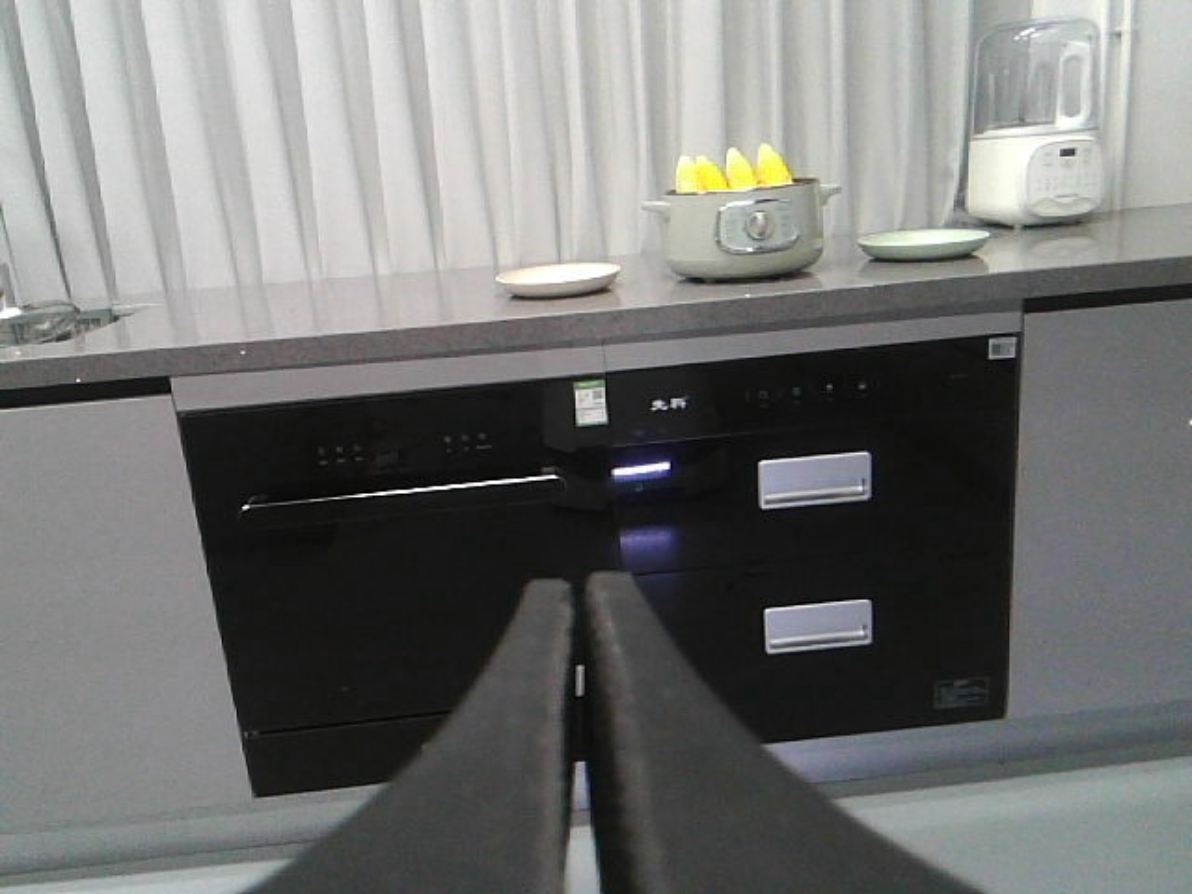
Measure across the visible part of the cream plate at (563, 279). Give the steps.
Real size: about 17.0 cm
Endpoints: (504, 286), (617, 274)
Size in the image = sqrt((617 - 504)^2 + (286 - 274)^2) = 114 px
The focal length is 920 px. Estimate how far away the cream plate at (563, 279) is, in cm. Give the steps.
Distance from the camera = focal length * real size / size in the image = 920 * 17.0 / 114 = 137.2 cm
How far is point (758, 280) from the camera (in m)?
1.34
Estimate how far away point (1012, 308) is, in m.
1.26
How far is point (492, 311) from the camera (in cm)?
129.6
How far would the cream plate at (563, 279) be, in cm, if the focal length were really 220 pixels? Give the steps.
Distance from the camera = focal length * real size / size in the image = 220 * 17.0 / 114 = 32.8 cm
